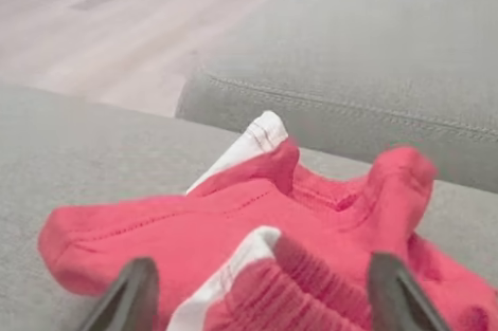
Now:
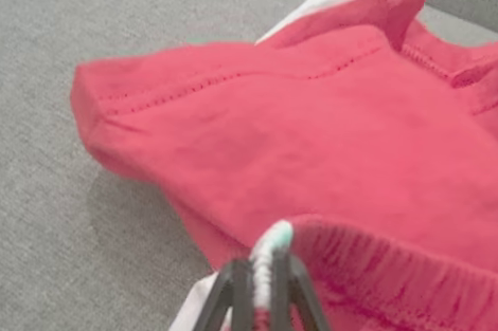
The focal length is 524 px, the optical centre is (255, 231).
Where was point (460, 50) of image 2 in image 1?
[338, 184]
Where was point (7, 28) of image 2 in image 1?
out of view
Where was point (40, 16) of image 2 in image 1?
[9, 198]
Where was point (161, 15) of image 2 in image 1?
[107, 186]
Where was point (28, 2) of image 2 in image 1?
out of view
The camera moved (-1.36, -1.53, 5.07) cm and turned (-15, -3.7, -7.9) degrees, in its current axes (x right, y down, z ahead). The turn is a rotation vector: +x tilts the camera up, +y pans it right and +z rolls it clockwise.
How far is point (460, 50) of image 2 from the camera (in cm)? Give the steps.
Match in image 1: (338, 184)
Lens distortion: small
Without the rotation = (338, 184) rotated by (15, 3.7, 7.9) degrees = (395, 53)
Disparity in x = 395 − 460 = -65 px
Pixels from centre = 395 − 255 = 140 px
Depth = (focal length × move right − pixels from centre × move ahead) ÷ disparity = (524 × (-1.36) − 140 × 5.07) ÷ (-65) = (-712.64 − 709.8) ÷ (-65) = -1422.44 ÷ (-65) = 21.9 cm
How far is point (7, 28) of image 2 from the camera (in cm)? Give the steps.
Match in image 1: out of view, so can't triangulate
Depth ≈ 22.9 cm
